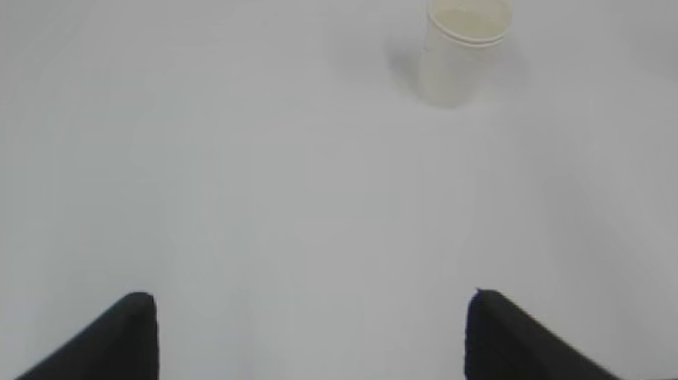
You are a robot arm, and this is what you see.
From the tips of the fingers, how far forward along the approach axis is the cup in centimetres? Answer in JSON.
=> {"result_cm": 40.0}
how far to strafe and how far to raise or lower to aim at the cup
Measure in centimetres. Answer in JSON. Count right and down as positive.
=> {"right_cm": 13.3, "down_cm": -2.8}
